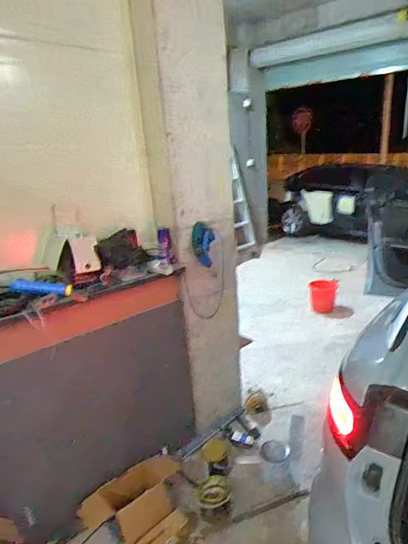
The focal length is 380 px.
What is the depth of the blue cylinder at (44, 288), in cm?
156.9
